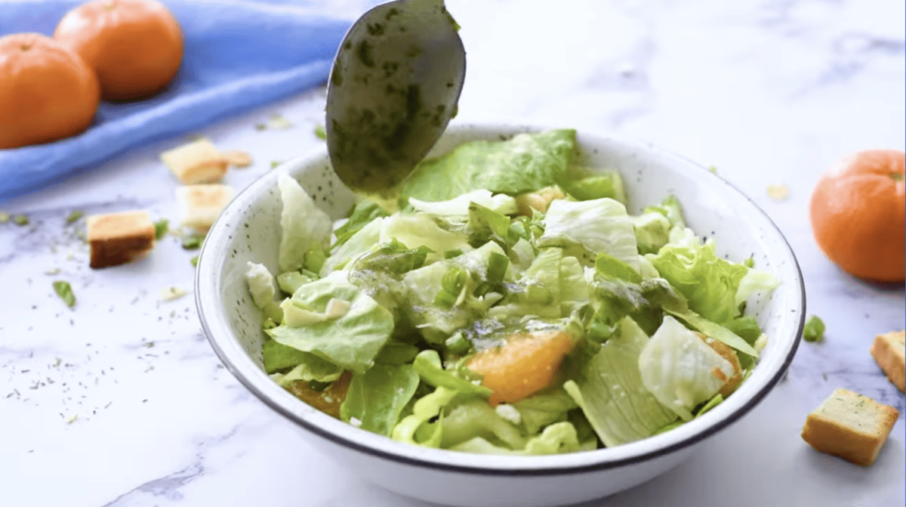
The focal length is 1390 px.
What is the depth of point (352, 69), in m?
0.481
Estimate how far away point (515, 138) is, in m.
0.584
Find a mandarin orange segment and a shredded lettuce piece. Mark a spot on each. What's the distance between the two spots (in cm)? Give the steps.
Mandarin orange segment: pixel (522, 365), depth ≈ 45.7 cm
Shredded lettuce piece: pixel (494, 167), depth ≈ 56.6 cm
Offset in the image plane ≈ 7.2 cm
Depth offset = 56.6 - 45.7 = 10.9 cm
Distance = √(offset in the image plane² + depth offset²) = √(7.2² + 10.9²) = 13.1 cm
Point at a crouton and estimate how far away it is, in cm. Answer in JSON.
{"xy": [850, 426], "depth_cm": 50.7}
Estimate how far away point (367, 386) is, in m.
0.476
